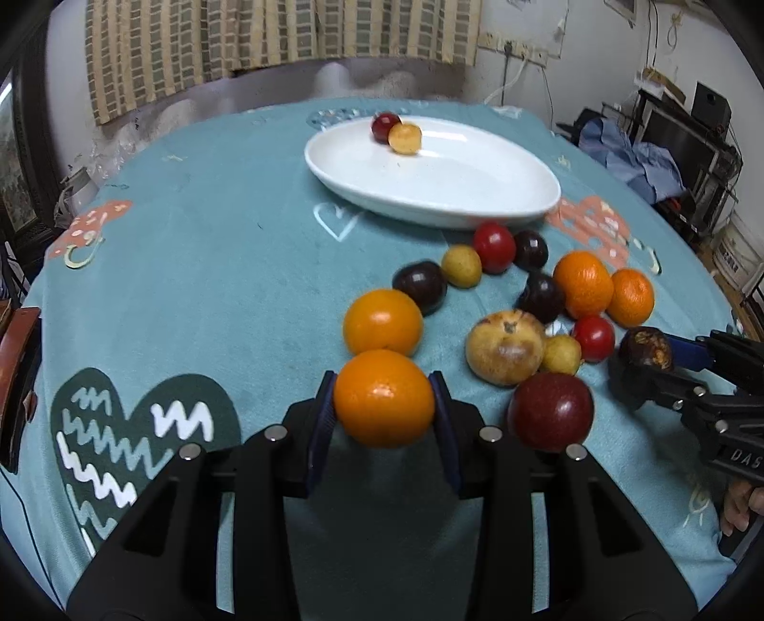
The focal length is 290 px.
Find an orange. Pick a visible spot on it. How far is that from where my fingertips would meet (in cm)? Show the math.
Where the fingertips would meet: pixel (380, 380), depth ≈ 13.1 cm
Orange: pixel (383, 397), depth ≈ 9.3 cm
Forward = object depth - fingertip depth = 9.3 - 13.1 = -3.8 cm
Right of the fingertips ≈ 0.1 cm
Down from the fingertips ≈ -0.4 cm
Straight-line distance = √(forward² + right² + down²) = √((-3.8)² + 0.1² + (-0.4)²) = 3.8 cm
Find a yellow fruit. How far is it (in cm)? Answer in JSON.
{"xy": [405, 139], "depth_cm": 29.1}
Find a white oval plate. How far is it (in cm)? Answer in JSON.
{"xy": [454, 190], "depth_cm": 25.8}
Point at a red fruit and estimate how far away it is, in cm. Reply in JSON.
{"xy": [383, 124], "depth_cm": 30.2}
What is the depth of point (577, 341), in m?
0.13
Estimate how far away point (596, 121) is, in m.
0.74
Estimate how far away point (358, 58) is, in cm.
77.1
